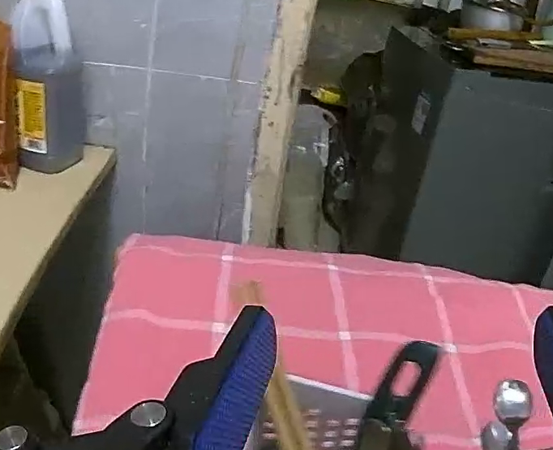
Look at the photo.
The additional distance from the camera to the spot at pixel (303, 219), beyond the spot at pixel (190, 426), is 1655 millimetres.
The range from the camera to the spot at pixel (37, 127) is 558 millimetres.
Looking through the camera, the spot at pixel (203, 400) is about 87 millimetres away.
